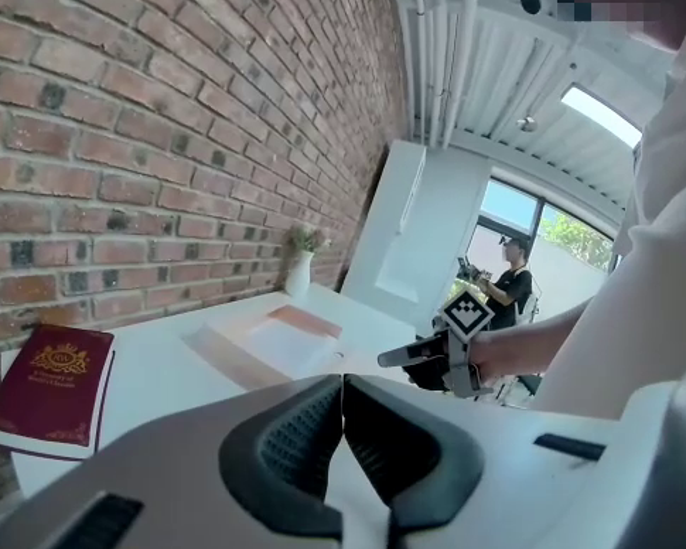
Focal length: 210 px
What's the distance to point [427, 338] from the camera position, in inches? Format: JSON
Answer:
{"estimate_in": 12.8}
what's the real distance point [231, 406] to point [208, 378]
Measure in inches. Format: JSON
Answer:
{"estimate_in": 15.2}
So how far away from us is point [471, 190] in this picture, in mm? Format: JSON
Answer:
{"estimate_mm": 2611}
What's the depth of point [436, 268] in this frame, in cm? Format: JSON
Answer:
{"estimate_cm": 284.1}
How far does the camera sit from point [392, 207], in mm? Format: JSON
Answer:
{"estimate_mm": 1641}
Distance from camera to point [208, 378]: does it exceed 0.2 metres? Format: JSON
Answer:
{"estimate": true}
